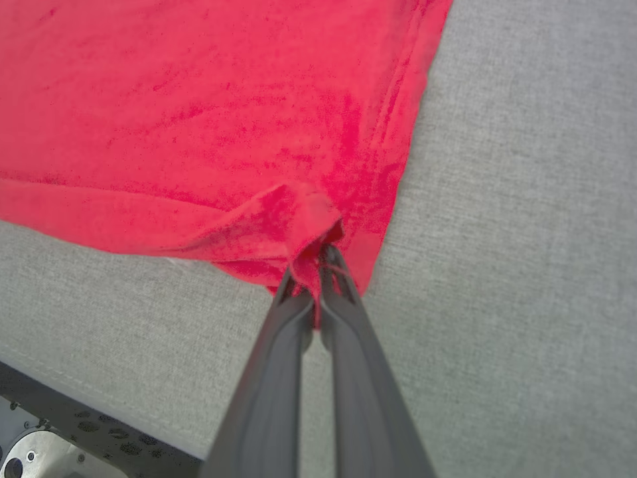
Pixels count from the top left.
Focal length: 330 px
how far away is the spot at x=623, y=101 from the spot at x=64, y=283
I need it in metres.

roughly 0.289 meters

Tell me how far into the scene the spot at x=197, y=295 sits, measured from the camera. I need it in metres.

I'd estimate 0.150 meters.

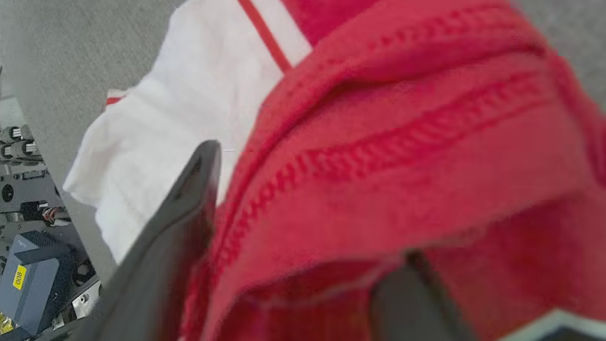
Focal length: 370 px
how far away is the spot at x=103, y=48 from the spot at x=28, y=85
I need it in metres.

roughly 0.063 meters

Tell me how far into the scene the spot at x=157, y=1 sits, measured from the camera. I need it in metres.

I'd estimate 0.158 meters.

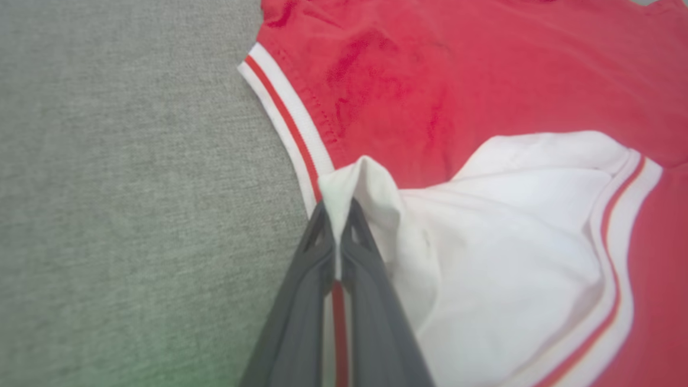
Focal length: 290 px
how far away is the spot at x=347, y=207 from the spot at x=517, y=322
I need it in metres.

roughly 0.068 meters

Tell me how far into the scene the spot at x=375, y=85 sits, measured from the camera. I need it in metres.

I'd estimate 0.132 meters.

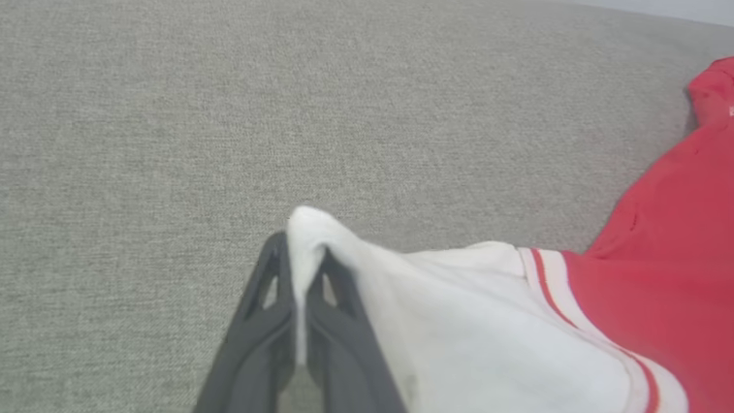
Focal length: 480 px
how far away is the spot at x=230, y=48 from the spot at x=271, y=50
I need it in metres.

roughly 0.024 meters

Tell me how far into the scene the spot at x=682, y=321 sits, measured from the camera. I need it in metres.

I'd estimate 0.202 meters.

